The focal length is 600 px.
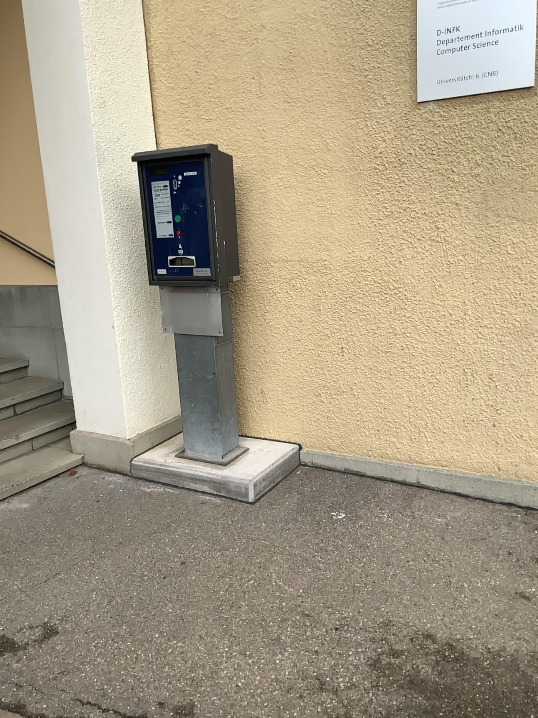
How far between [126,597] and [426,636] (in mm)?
1151

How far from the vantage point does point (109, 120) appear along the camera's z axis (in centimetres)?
315

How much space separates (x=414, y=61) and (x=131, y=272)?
70.6 inches

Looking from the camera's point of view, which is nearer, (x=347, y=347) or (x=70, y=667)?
(x=70, y=667)

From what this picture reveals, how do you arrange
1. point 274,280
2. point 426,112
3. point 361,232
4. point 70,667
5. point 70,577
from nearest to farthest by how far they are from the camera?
point 70,667 < point 70,577 < point 426,112 < point 361,232 < point 274,280

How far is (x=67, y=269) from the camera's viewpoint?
3.40m

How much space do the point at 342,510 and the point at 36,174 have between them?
306cm

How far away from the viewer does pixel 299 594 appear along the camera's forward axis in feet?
7.68

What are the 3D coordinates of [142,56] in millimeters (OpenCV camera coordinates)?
(-701, -1653, 3340)

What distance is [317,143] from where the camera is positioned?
10.00 feet

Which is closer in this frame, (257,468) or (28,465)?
(257,468)

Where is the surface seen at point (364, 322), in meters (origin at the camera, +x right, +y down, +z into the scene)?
(0.51, -0.15, 3.14)

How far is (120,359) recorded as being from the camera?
11.0 ft

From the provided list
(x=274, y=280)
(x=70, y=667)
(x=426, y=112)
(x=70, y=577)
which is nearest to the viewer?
(x=70, y=667)

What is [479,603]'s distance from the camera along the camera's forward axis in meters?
2.25

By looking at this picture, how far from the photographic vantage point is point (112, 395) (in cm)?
339

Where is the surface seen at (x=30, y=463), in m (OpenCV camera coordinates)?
(-1.40, 0.66, 3.52)

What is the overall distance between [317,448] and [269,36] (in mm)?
2224

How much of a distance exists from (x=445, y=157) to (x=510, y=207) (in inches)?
14.9

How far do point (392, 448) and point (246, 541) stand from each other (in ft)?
3.21

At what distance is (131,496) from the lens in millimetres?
3186

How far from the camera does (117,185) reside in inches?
125

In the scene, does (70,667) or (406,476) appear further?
(406,476)
